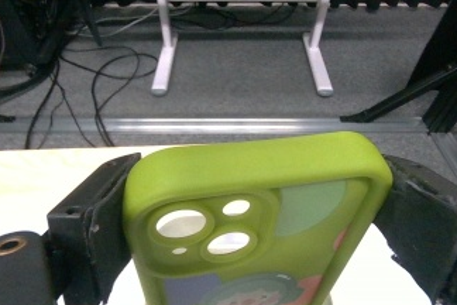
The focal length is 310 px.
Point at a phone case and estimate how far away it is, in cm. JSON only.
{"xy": [248, 213], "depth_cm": 8.1}
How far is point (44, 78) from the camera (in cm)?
141.3
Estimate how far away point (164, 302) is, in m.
0.102
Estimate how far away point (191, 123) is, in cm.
126.8
